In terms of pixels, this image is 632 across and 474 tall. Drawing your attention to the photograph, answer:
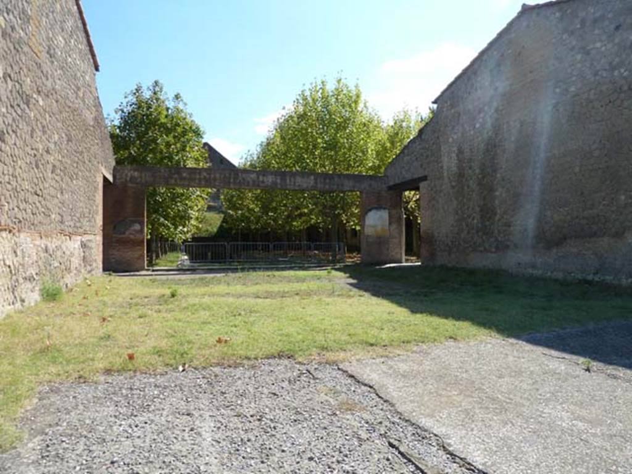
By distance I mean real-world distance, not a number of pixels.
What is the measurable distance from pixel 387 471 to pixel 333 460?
31 centimetres

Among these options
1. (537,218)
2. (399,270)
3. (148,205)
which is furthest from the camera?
(148,205)

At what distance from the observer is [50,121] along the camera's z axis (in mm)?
9430

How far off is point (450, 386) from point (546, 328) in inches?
131

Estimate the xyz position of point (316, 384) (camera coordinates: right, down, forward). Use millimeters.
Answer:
(3, 1282, 3834)

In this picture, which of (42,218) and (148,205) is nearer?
(42,218)

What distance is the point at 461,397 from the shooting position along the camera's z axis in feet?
11.6

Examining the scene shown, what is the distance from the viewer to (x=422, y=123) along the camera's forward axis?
3212cm

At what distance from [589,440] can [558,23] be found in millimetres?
12965

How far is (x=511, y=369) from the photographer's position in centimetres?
434

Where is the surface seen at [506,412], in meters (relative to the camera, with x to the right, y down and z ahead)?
(1.39, 1.28, 3.21)

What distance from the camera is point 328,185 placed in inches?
773

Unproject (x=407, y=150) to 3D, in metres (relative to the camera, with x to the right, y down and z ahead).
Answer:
(4.14, -3.94, 20.02)

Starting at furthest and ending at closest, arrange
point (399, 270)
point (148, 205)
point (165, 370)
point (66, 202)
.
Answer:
1. point (148, 205)
2. point (399, 270)
3. point (66, 202)
4. point (165, 370)

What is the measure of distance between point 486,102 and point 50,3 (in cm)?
1297

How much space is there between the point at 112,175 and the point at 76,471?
16317 mm

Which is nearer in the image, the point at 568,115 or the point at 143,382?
the point at 143,382

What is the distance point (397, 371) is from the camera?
4.21 metres

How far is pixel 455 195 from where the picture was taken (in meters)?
16.9

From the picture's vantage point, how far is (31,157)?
8273mm

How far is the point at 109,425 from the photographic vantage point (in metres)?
2.96

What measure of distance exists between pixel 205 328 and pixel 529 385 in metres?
3.99

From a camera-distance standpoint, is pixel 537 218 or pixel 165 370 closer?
pixel 165 370
